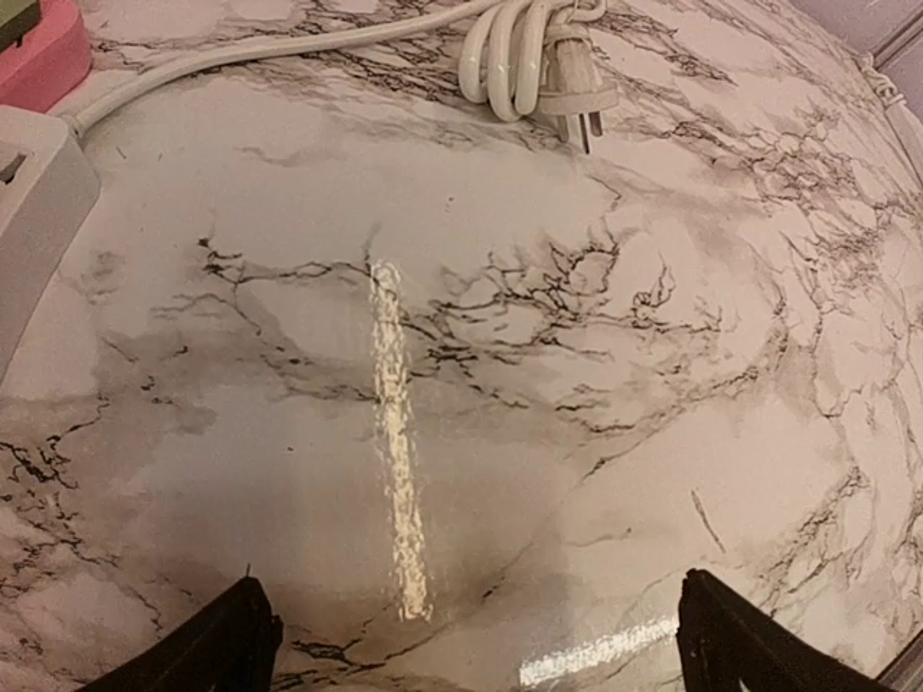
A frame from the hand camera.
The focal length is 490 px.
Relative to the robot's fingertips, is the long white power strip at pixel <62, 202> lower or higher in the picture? higher
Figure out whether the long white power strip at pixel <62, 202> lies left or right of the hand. left
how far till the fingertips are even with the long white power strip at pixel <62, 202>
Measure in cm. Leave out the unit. 5.5
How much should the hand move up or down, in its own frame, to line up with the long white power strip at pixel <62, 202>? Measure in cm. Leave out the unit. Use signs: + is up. +8.5
